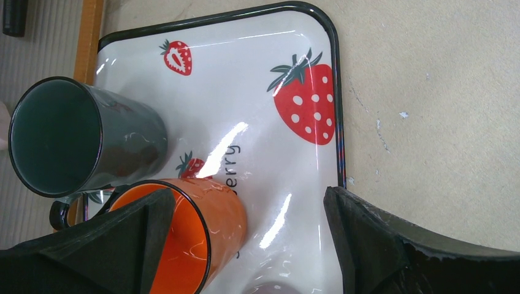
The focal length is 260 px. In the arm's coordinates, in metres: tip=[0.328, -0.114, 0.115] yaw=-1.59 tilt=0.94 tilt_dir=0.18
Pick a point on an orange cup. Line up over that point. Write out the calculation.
Orange cup: at (206, 235)
Where the gripper would land: (283, 185)
Offset right in the picture ≈ -0.031 m
Offset up in the picture ≈ -0.028 m
Picture right, in the arm's axes = (cos(yaw), sin(yaw)) = (cos(-1.59), sin(-1.59)) = (-0.019, -1.000)
Picture up, in the arm's axes = (-sin(yaw), cos(yaw)) = (1.000, -0.019)
Move = offset right * picture right + offset up * picture up = -0.031 * (-0.019, -1.000) + (-0.028) * (1.000, -0.019) = (-0.027, 0.032) m
Goal = tip + move = (0.328, -0.114) + (-0.027, 0.032) = (0.301, -0.082) m
Length of the move = sqrt((-0.027)^2 + 0.032^2) = 0.042 m
Lined up to begin with (within 0.02 m)? 0.042 >= 0.02, so no
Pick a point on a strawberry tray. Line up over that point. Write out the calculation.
Strawberry tray: at (233, 71)
Where the gripper would land: (283, 185)
Offset right in the picture ≈ -0.046 m
Offset up in the picture ≈ 0.108 m
Picture right, in the arm's axes = (cos(yaw), sin(yaw)) = (cos(-1.59), sin(-1.59)) = (-0.019, -1.000)
Picture up, in the arm's axes = (-sin(yaw), cos(yaw)) = (1.000, -0.019)
Move = offset right * picture right + offset up * picture up = -0.046 * (-0.019, -1.000) + 0.108 * (1.000, -0.019) = (0.109, 0.044) m
Goal = tip + move = (0.328, -0.114) + (0.109, 0.044) = (0.437, -0.070) m
Length of the move = sqrt(0.109^2 + 0.044^2) = 0.118 m
Lined up to begin with (within 0.02 m)? 0.118 >= 0.02, so no
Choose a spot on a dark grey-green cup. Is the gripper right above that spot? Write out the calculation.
Dark grey-green cup: at (89, 143)
Where the gripper would land: (283, 185)
Offset right in the picture ≈ -0.191 m
Offset up in the picture ≈ 0.039 m
Picture right, in the arm's axes = (cos(yaw), sin(yaw)) = (cos(-1.59), sin(-1.59)) = (-0.019, -1.000)
Picture up, in the arm's axes = (-sin(yaw), cos(yaw)) = (1.000, -0.019)
Move = offset right * picture right + offset up * picture up = -0.191 * (-0.019, -1.000) + 0.039 * (1.000, -0.019) = (0.043, 0.190) m
Goal = tip + move = (0.328, -0.114) + (0.043, 0.190) = (0.371, 0.076) m
Length of the move = sqrt(0.043^2 + 0.190^2) = 0.195 m
Lined up (within 0.02 m)? 0.195 >= 0.02, so no
